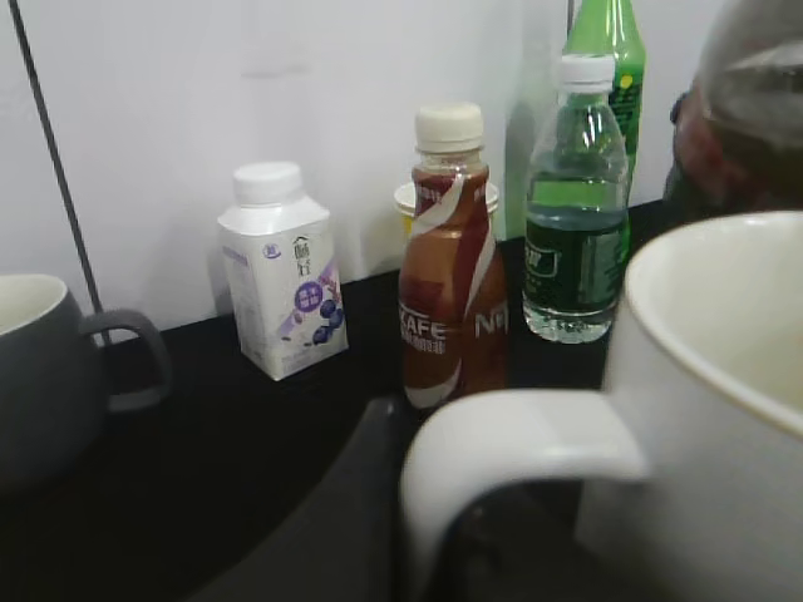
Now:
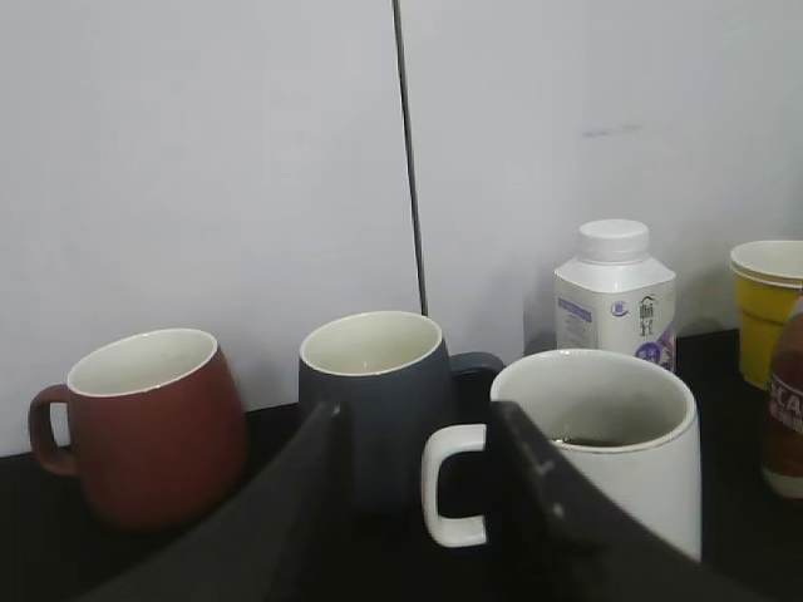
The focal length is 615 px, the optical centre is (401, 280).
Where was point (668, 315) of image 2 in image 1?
[325, 253]
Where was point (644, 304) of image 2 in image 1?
[298, 244]
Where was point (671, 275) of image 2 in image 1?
[325, 213]
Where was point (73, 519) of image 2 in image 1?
out of view
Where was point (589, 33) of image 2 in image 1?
out of view
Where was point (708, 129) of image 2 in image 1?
[372, 74]
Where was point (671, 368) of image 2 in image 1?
[337, 303]
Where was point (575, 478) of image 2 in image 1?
on the gripper
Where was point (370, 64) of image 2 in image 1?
out of view
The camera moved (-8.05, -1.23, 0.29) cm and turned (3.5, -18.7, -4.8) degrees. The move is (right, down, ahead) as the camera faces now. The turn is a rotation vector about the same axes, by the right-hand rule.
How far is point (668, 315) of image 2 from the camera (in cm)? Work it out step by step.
Match in image 1: (325, 253)
Lens distortion: small
Corrected for the turn = (325, 253) rotated by (-3.5, 18.7, 4.8) degrees = (529, 293)
Parallax in x = 529 - 668 = -139 px
Pixels from centre = 529 - 401 = 128 px
Depth = (focal length * move right - pixels from centre * move ahead) / parallax = (615 * (-8.05) - 128 * 0.29) / (-139) = (-4950.75 - 37.12) / (-139) = -4987.87 / (-139) = 35.9 cm
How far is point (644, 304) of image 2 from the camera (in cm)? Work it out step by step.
Match in image 1: (298, 244)
Lens distortion: small
Corrected for the turn = (298, 244) rotated by (-3.5, 18.7, 4.8) degrees = (502, 282)
Parallax in x = 502 - 644 = -142 px
Pixels from centre = 502 - 401 = 101 px
Depth = (focal length * move right - pixels from centre * move ahead) / parallax = (615 * (-8.05) - 101 * 0.29) / (-142) = (-4950.75 - 29.29) / (-142) = -4980.04 / (-142) = 35.1 cm
